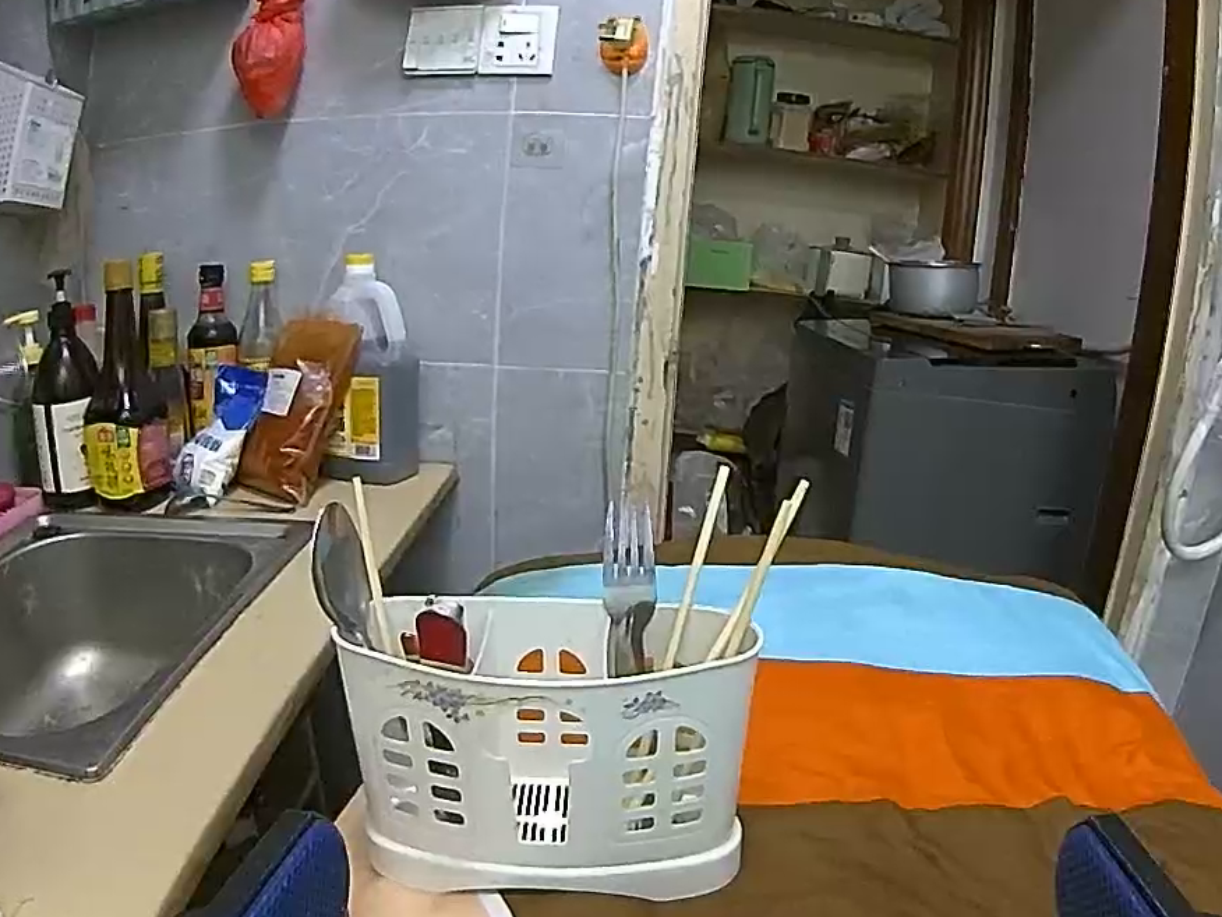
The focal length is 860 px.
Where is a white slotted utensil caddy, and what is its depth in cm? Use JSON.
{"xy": [550, 761], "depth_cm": 34.9}
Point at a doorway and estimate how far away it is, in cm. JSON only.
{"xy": [925, 230], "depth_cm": 216.9}
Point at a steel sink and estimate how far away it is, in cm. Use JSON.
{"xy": [63, 621], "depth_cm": 70.3}
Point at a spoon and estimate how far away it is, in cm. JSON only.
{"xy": [338, 560], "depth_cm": 34.5}
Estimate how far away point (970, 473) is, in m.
1.430
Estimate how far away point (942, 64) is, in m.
1.994
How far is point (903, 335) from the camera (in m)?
1.567
